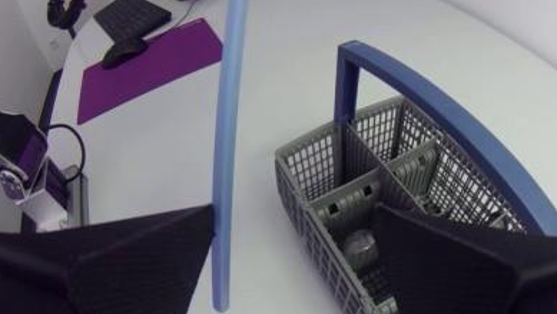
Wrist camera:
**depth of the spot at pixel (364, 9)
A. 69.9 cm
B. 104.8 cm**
A

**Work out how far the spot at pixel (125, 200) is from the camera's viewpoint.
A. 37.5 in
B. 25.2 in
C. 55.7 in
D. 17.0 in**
D

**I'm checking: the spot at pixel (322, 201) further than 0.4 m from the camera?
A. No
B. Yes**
A

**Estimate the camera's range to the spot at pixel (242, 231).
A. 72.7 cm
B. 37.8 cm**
B

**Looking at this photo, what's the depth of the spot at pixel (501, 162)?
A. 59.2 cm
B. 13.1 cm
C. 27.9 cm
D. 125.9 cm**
B

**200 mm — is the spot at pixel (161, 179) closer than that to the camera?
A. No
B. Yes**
A

